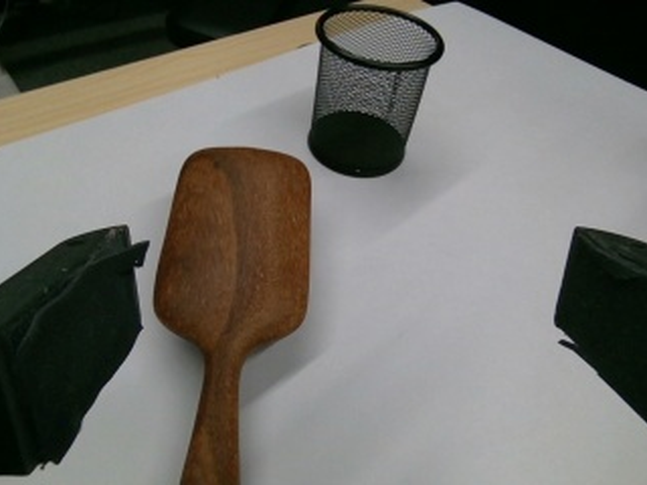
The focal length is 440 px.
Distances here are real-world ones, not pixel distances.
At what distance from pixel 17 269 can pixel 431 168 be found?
30.8 cm

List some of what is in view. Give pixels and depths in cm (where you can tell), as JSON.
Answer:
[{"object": "mesh cup", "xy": [375, 85]}, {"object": "hairbrush", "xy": [235, 251], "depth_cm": 23.8}]

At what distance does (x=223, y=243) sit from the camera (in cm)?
24.0

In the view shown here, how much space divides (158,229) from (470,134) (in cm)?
28.7

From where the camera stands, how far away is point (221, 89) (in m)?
0.411

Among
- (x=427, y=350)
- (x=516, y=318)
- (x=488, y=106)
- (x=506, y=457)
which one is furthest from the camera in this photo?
(x=488, y=106)

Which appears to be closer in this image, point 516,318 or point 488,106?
point 516,318

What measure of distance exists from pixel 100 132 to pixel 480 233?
31.2cm

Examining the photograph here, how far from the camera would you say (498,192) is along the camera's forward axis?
0.360 meters

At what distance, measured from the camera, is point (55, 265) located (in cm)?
7.3

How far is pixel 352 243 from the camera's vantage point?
30.8 cm

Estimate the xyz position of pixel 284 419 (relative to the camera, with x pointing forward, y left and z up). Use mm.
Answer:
(226, 20, -91)

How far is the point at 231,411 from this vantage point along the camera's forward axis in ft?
0.662

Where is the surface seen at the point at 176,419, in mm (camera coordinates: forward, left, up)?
(220, 74, -89)

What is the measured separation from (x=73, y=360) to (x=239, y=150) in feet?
0.742

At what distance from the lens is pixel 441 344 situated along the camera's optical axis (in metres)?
0.265

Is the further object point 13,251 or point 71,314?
point 13,251

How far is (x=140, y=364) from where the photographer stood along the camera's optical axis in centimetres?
23.6
